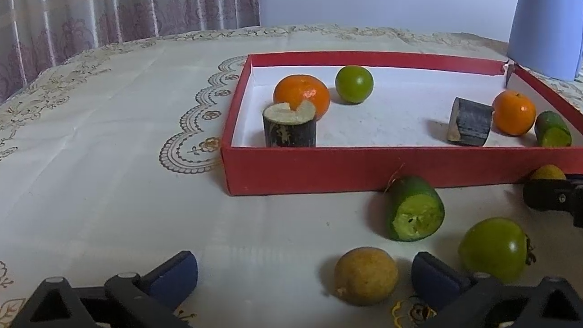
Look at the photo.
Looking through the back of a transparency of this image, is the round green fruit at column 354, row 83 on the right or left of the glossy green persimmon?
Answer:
Right
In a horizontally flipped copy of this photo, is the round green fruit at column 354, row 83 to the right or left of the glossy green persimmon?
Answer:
Right
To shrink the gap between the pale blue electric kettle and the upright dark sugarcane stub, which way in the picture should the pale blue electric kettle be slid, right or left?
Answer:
Left
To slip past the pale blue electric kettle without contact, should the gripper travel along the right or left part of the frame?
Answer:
Left
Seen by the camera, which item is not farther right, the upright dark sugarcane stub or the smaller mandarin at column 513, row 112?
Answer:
The upright dark sugarcane stub
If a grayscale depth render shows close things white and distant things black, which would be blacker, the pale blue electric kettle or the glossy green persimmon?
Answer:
The pale blue electric kettle
